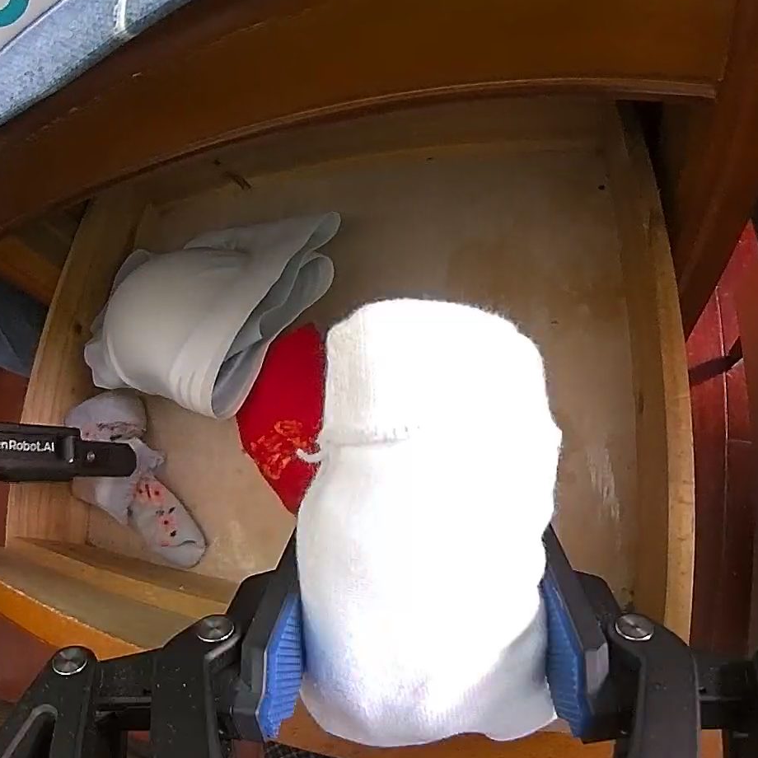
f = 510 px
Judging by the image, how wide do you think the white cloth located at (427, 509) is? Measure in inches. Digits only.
1.8
